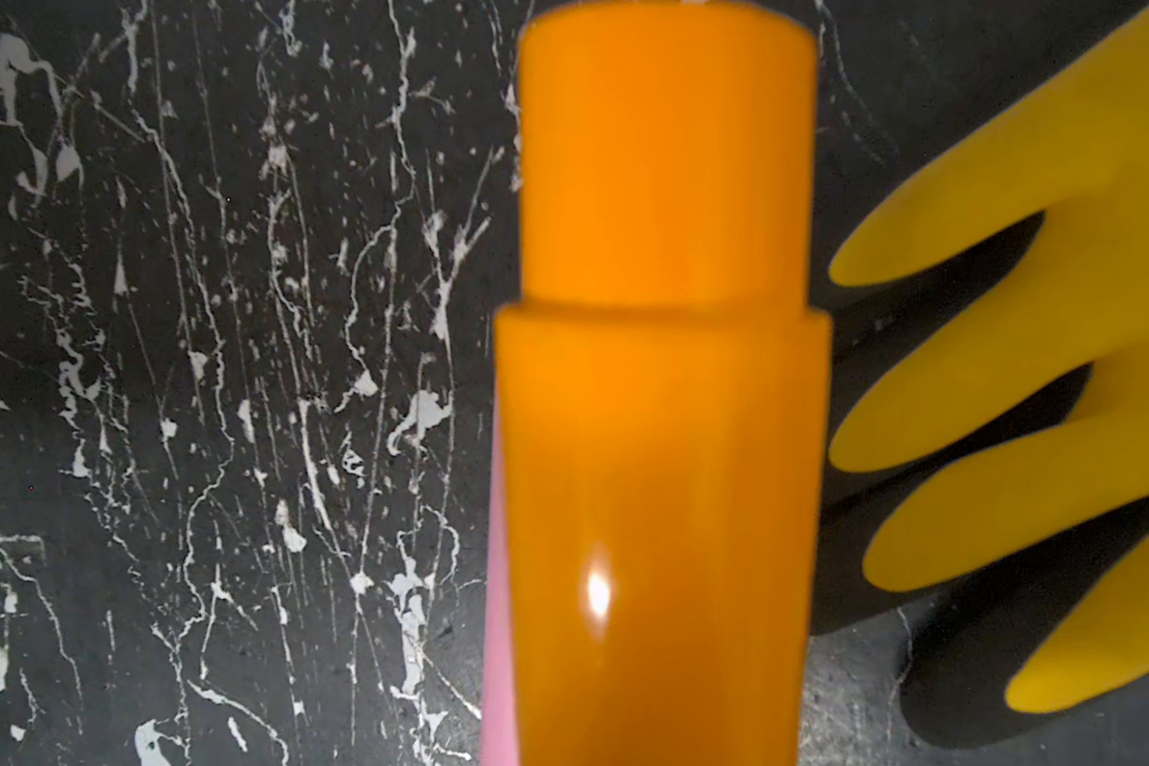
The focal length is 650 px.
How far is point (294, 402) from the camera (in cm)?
18.0
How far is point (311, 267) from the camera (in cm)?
17.2
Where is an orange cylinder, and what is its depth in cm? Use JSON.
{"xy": [660, 342], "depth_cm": 5.8}
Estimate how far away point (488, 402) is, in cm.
16.8
